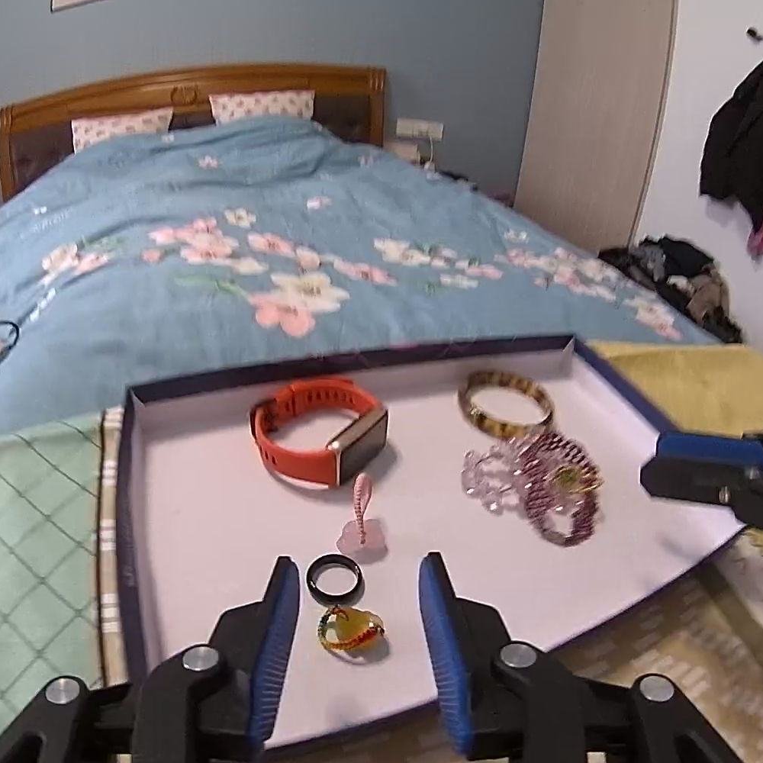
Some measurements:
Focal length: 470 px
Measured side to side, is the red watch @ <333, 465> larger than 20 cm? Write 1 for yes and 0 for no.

0

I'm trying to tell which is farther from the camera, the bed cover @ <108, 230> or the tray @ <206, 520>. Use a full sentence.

Measured from the camera, the farther of the bed cover @ <108, 230> and the tray @ <206, 520> is the bed cover.

